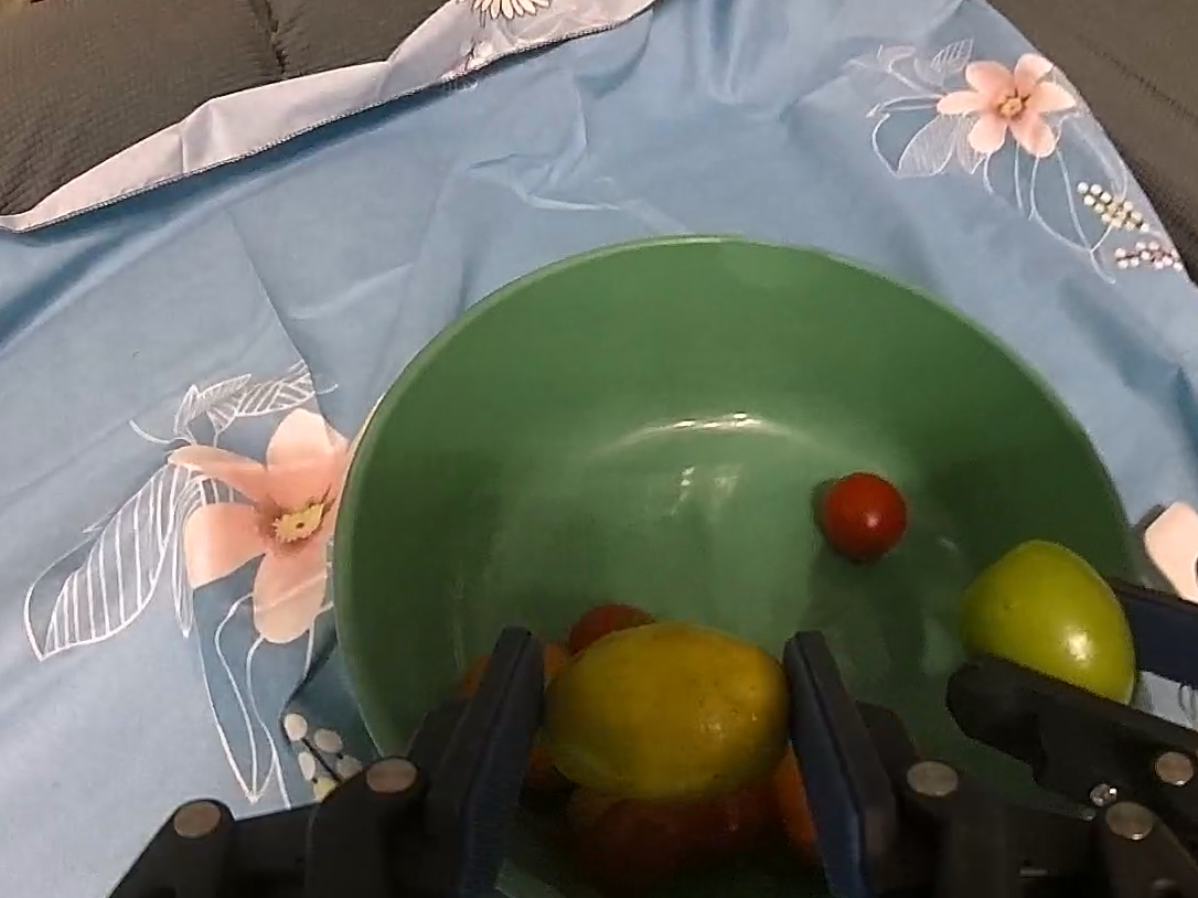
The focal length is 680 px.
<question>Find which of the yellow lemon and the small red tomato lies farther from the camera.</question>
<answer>The small red tomato</answer>
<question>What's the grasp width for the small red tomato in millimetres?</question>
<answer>31mm</answer>
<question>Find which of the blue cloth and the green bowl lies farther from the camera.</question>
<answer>The blue cloth</answer>
